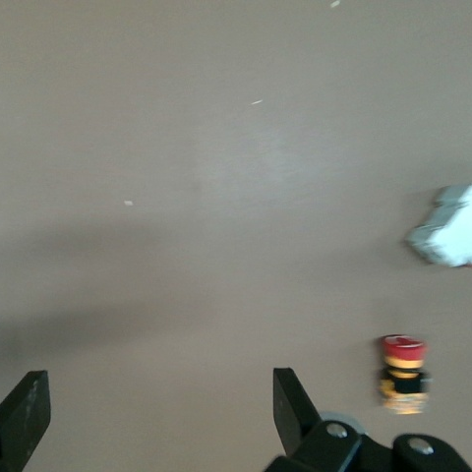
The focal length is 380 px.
| required lateral move for the red-topped button located at [403, 372] | right |
| the red-topped button located at [403, 372] distance from viewpoint (cm) | 39.8 |
